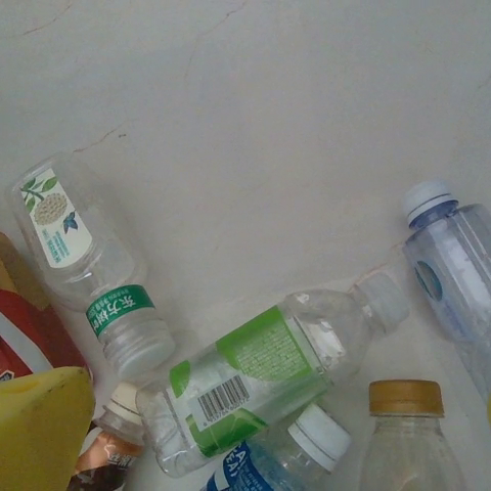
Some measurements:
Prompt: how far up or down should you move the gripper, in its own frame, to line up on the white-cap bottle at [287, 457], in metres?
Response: down by 0.120

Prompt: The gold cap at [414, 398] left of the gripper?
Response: no

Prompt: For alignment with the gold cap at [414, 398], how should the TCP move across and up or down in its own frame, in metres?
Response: right by 0.067, then down by 0.096

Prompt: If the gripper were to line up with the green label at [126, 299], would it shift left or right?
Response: left

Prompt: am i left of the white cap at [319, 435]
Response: yes

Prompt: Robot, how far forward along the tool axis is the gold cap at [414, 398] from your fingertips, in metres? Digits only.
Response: 0.085

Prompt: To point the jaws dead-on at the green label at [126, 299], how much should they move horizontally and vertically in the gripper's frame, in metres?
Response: left by 0.102, then down by 0.071

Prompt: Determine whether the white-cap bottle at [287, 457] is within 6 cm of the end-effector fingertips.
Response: no

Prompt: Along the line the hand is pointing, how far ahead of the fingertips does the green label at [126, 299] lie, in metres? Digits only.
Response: 0.139

